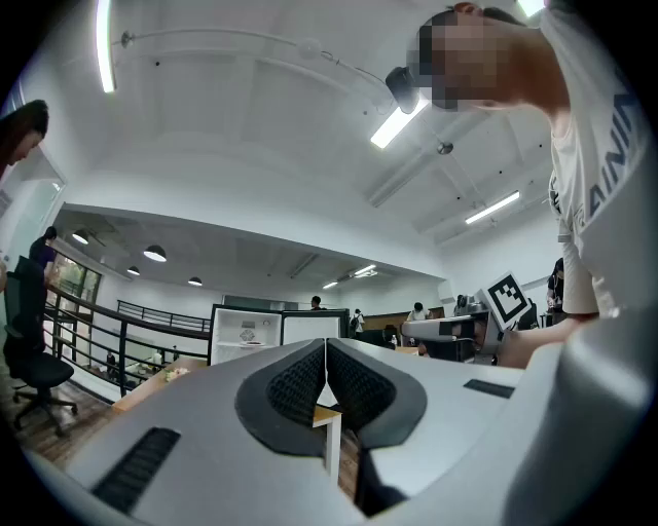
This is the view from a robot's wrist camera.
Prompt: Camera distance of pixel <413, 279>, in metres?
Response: ~4.91 m

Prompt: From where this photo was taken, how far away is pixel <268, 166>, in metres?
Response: ~2.28 m

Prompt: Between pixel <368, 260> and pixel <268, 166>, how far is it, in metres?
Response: ~2.33 m

